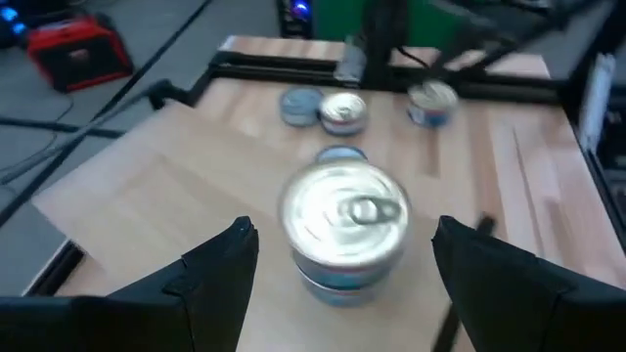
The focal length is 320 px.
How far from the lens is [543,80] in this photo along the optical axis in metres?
0.62

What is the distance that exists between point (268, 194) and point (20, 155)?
93.03 inches

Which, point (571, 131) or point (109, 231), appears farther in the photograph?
point (571, 131)

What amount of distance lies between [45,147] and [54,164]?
0.23 m

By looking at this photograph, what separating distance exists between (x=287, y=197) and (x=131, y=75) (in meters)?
2.72

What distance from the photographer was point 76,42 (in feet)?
7.02

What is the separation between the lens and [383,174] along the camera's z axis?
22.2 cm

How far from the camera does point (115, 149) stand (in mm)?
376

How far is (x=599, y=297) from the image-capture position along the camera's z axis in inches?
2.20

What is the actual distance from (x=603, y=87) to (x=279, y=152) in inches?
21.98

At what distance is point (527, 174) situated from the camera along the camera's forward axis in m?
0.51

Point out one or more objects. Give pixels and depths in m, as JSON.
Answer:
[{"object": "gold-lid can", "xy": [344, 217], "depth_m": 0.203}]

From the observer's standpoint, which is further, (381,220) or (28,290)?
(28,290)

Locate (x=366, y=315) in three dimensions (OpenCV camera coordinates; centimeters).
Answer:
(3.8, 10.4, 23.9)

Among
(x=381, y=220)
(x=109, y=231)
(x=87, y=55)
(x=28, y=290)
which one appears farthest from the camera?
(x=87, y=55)

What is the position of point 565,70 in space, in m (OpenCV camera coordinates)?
(0.515, -0.223, 0.645)

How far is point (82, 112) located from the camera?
2167 millimetres

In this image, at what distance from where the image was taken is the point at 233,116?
25.23 inches
